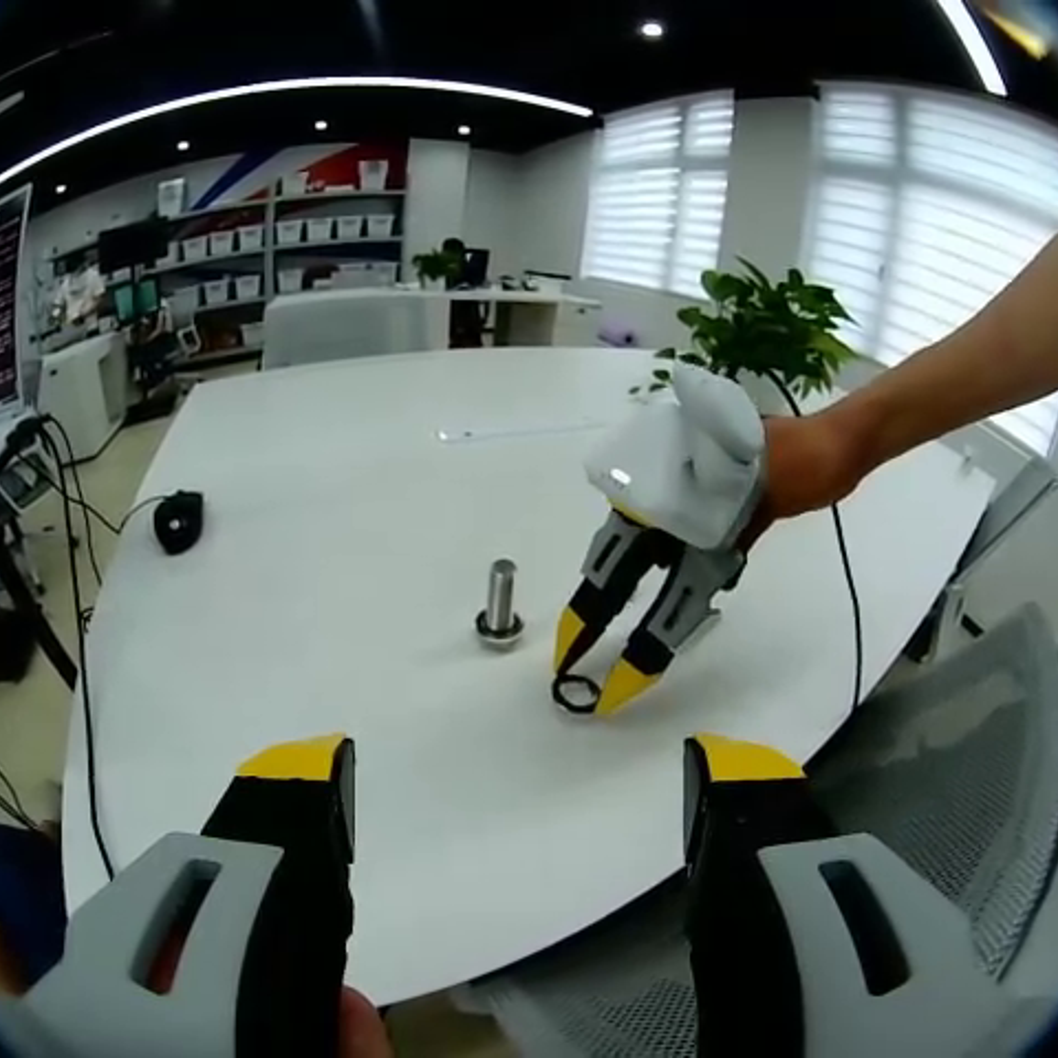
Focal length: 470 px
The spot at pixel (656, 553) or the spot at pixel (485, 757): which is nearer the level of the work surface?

spot at pixel (485, 757)

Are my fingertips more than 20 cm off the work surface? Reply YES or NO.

NO.

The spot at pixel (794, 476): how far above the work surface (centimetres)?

18.1

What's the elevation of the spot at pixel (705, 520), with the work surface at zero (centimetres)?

16.5

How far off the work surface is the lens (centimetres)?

26.4

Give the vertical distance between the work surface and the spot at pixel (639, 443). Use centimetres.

19.0

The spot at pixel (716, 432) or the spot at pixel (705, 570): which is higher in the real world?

spot at pixel (716, 432)

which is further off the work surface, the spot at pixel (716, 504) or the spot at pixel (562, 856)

spot at pixel (716, 504)

